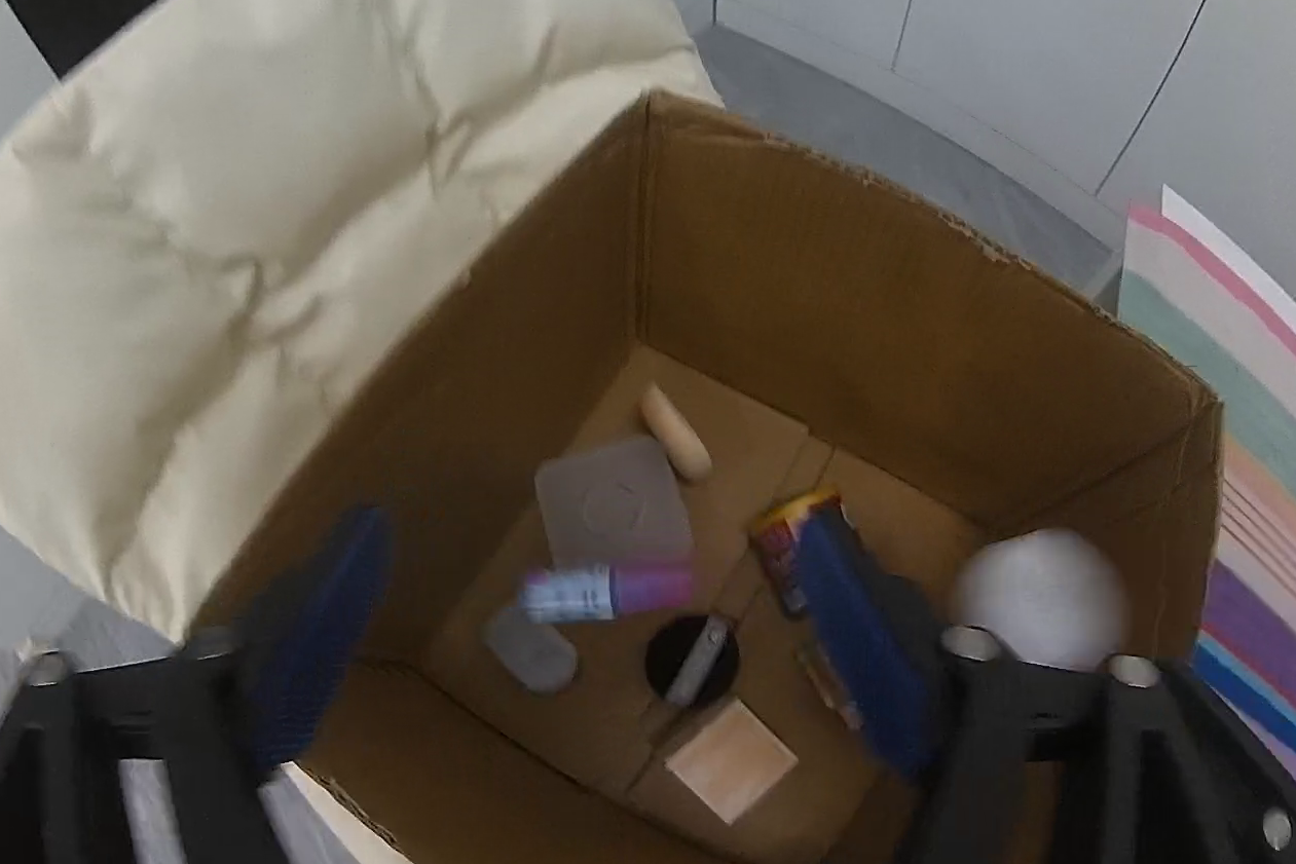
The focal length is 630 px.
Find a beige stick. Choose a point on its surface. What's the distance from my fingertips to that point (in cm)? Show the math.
Where the fingertips would meet: pixel (588, 514), depth ≈ 13.1 cm
Beige stick: pixel (673, 436), depth ≈ 33.5 cm
Forward = object depth − fingertip depth = 33.5 − 13.1 = 20.4 cm
Right of the fingertips ≈ 4.6 cm
Down from the fingertips ≈ 1.1 cm
Straight-line distance = √(forward² + right² + down²) = √(20.4² + 4.6² + 1.1²) = 20.9 cm
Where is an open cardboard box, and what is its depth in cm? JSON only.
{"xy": [901, 292], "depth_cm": 24.9}
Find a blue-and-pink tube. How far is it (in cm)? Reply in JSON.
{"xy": [603, 589], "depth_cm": 32.6}
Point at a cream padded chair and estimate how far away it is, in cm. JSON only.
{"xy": [262, 270], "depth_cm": 30.1}
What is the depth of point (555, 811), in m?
0.225
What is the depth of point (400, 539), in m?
0.251
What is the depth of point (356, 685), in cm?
23.3
